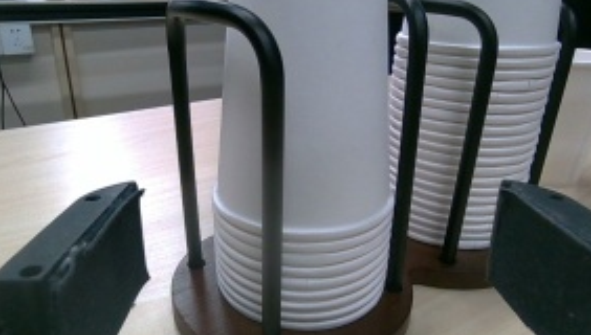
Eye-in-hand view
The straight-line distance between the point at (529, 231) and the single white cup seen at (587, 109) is 274 mm.
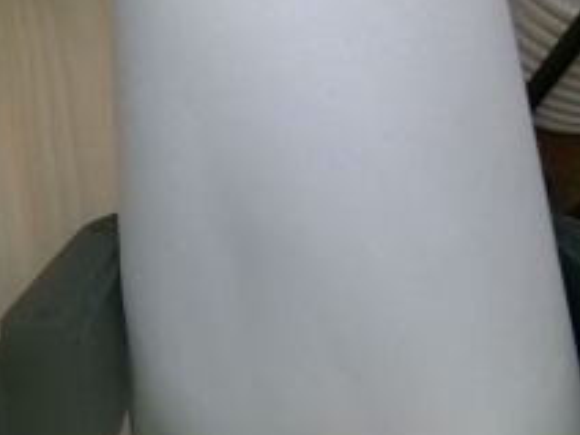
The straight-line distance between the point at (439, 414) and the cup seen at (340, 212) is 20 mm.
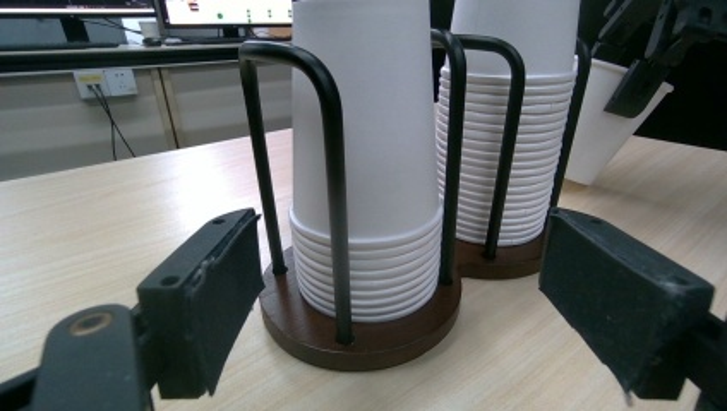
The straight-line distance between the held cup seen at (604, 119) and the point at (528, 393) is 230 mm.
